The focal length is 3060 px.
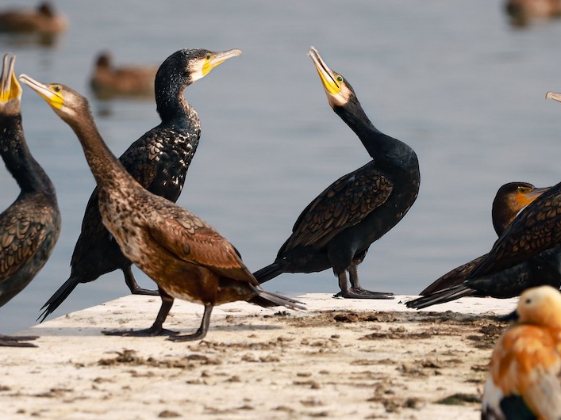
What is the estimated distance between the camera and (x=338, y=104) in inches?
764

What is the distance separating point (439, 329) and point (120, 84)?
32560 mm

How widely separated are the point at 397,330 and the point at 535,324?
532 centimetres

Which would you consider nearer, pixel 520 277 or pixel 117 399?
pixel 117 399

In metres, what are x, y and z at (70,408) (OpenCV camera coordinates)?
(-0.87, 0.82, 12.61)

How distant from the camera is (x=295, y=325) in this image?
1675cm

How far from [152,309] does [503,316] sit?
211 centimetres

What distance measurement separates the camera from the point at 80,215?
1189 inches

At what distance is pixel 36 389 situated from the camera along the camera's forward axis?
13.3 m

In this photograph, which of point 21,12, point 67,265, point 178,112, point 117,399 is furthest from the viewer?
point 21,12

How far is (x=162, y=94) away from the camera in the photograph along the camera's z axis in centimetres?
1842

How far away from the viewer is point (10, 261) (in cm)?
1468

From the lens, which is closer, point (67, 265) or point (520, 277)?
point (520, 277)

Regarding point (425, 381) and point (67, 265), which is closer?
point (425, 381)

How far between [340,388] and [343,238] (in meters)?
5.14

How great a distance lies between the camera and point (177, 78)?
1845cm

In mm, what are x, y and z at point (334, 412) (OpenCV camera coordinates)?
(220, 825, 12455)

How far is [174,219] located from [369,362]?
1.40 metres

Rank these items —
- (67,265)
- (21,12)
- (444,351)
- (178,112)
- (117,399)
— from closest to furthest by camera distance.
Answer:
1. (117,399)
2. (444,351)
3. (178,112)
4. (67,265)
5. (21,12)

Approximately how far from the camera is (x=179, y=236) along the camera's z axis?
49.8 feet

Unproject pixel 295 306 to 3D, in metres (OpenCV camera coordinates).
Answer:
(0.08, 0.51, 16.26)

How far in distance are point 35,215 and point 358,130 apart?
4497mm

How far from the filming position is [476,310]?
18185 millimetres
